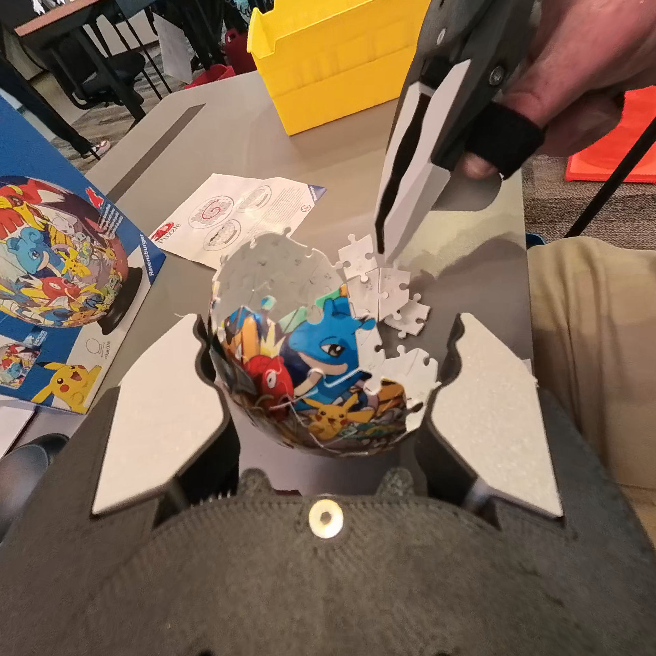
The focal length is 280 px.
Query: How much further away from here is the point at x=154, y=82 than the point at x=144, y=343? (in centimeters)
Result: About 320.8 centimeters
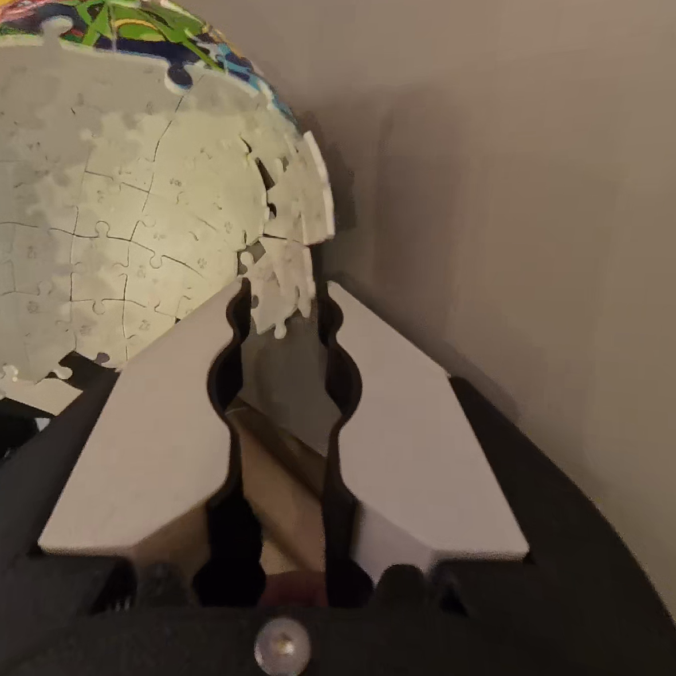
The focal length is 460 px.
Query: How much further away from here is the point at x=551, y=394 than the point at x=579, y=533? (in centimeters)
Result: About 3.6 centimeters
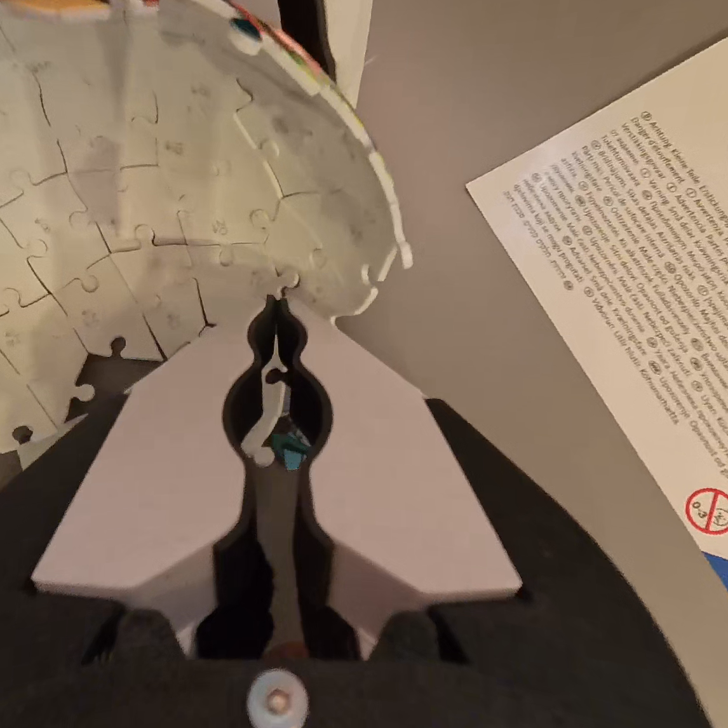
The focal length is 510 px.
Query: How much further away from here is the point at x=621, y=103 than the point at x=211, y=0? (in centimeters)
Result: About 9.7 centimeters
